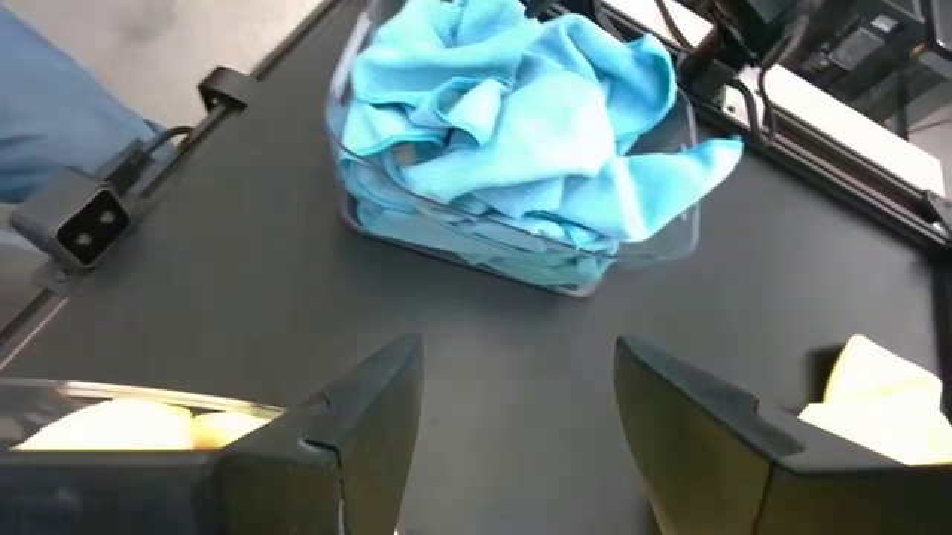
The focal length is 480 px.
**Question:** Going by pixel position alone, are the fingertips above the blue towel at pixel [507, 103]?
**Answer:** no

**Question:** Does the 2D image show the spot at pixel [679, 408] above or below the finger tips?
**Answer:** below

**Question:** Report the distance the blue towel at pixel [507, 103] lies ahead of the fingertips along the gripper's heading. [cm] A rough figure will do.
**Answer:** 20 centimeters

